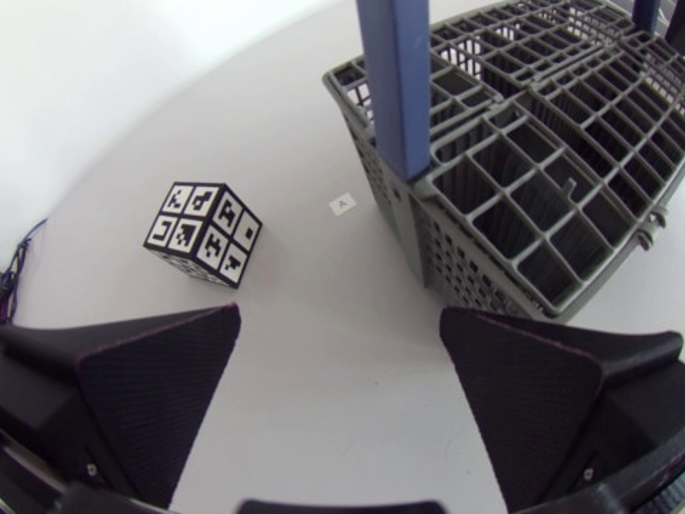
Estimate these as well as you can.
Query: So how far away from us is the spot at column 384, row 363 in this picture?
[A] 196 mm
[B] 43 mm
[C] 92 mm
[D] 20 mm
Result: [A]
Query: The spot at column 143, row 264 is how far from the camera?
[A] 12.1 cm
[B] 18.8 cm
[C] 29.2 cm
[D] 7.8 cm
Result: [C]
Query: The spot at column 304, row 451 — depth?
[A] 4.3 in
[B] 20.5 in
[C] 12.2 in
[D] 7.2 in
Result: [D]
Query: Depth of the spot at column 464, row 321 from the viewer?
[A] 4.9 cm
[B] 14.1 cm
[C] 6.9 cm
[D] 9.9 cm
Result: [D]
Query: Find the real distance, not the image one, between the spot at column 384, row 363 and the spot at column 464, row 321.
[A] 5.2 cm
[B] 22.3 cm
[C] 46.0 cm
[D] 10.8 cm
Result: [D]
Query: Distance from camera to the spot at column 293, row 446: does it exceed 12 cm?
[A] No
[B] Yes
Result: [B]
